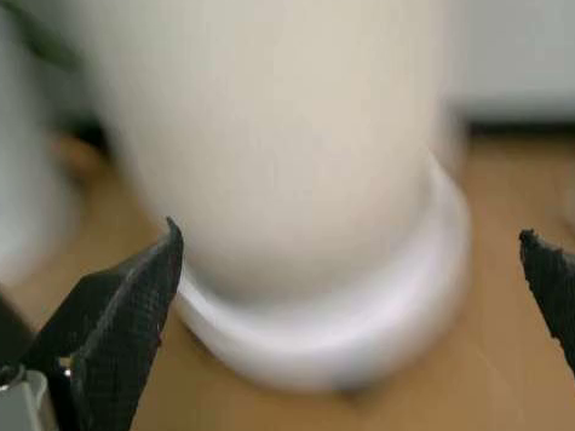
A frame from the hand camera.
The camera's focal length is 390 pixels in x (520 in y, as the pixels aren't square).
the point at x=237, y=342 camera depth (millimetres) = 446
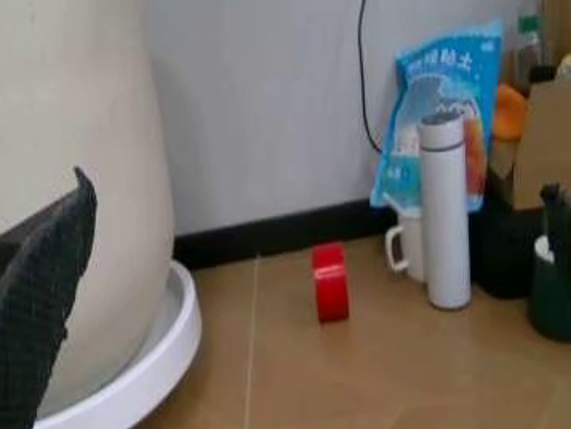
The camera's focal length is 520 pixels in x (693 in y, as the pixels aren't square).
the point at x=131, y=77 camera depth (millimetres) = 604
